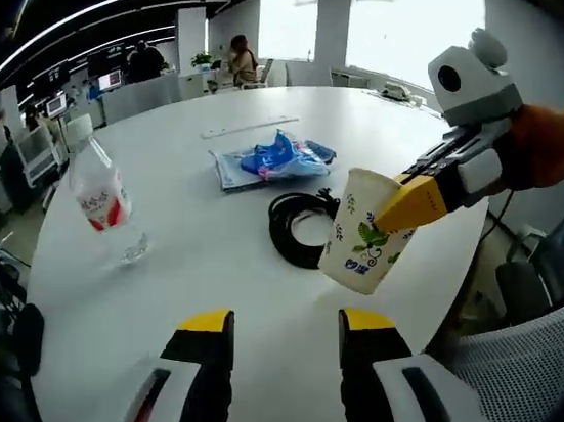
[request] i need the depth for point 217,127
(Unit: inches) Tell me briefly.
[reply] Relative to the camera, point 217,127 sits at a depth of 21.5 in.
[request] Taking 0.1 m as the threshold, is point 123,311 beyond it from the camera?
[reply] Yes
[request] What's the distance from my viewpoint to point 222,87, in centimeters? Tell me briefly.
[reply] The distance between the lens and point 222,87 is 281.3 cm.
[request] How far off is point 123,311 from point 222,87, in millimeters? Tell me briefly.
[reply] The real-world distance between point 222,87 and point 123,311 is approximately 3392 mm.
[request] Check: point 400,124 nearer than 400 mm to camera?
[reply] No
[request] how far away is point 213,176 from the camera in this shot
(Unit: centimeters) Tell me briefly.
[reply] Point 213,176 sits 35.5 cm from the camera.
